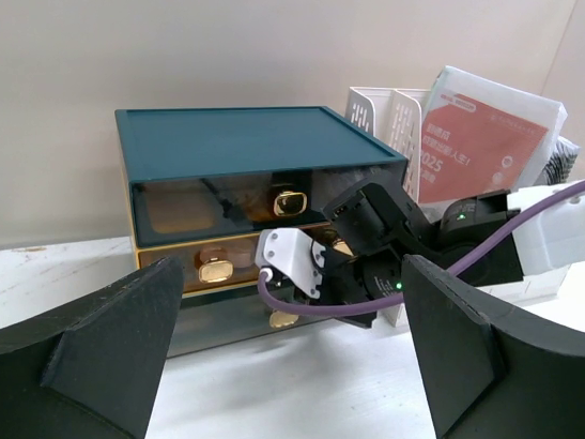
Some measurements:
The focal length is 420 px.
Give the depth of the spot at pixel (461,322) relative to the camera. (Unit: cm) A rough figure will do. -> 9 cm
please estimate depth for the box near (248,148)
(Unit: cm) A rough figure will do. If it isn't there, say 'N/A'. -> 50 cm
